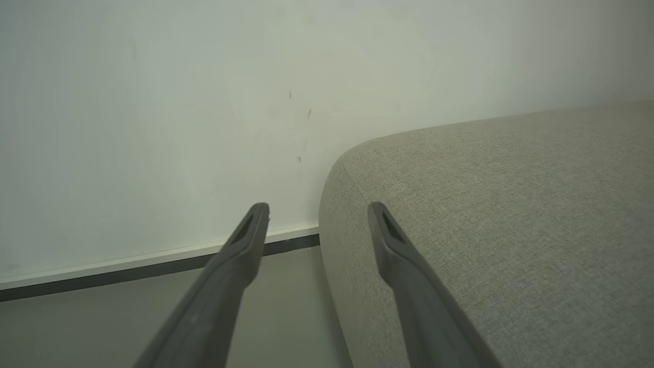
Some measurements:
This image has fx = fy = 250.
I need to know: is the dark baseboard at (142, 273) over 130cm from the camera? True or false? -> False
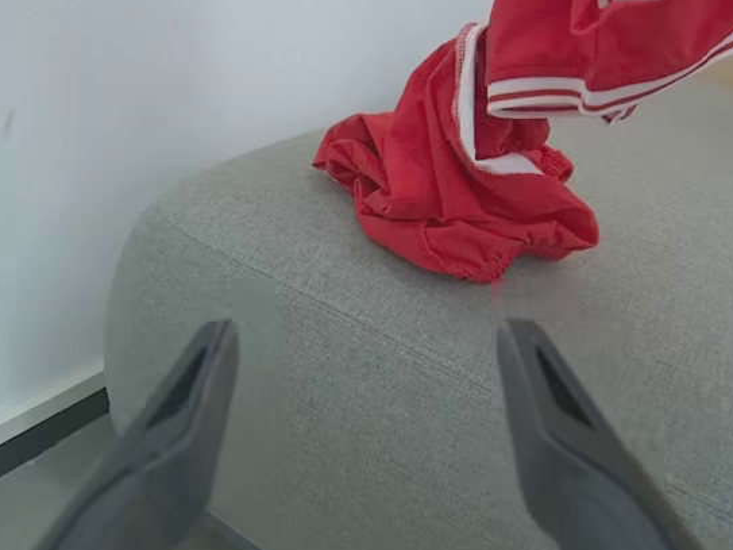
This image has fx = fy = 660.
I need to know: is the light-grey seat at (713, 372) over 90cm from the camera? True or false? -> False
